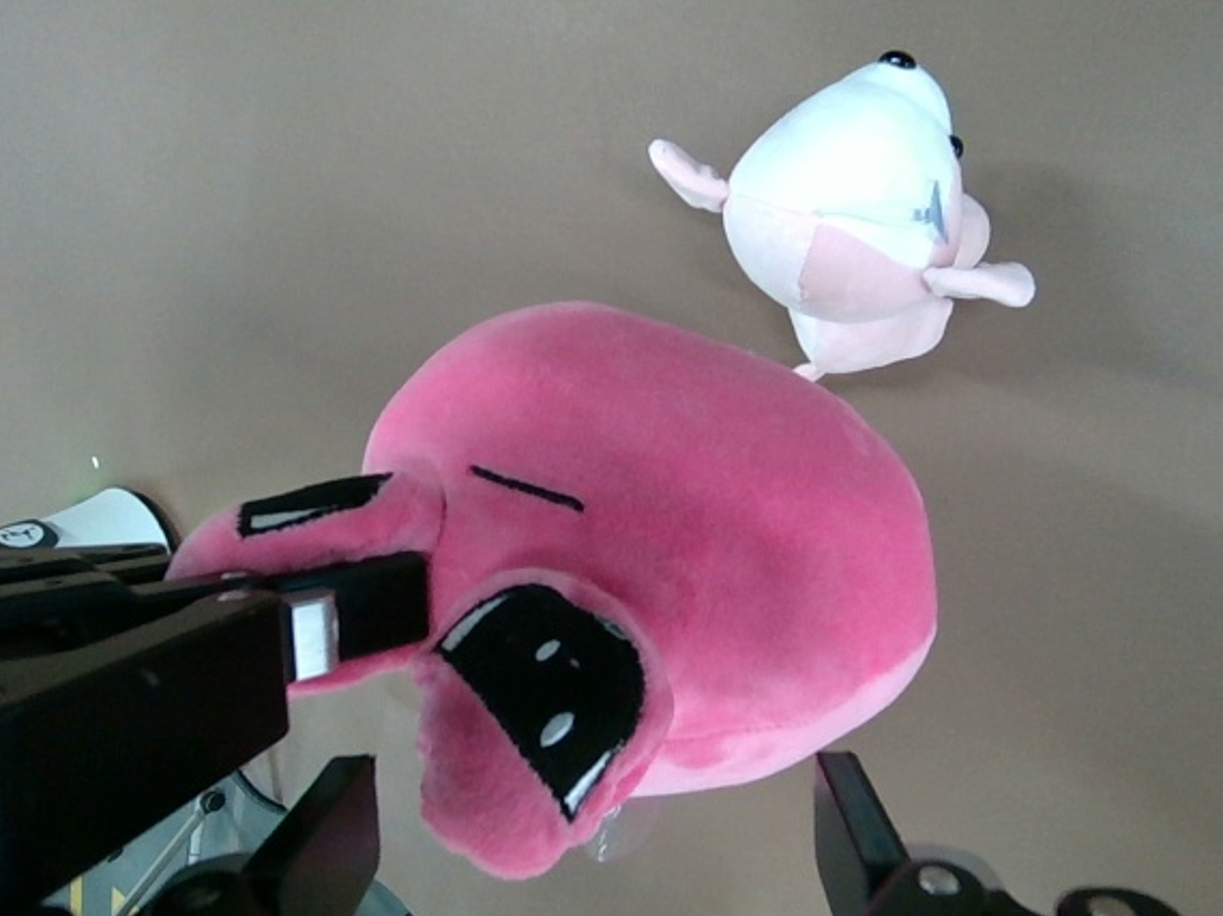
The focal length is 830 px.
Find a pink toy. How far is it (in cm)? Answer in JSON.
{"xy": [676, 545], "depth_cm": 17.5}
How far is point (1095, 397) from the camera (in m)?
0.461
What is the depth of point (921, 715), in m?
0.548
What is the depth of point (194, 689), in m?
0.123
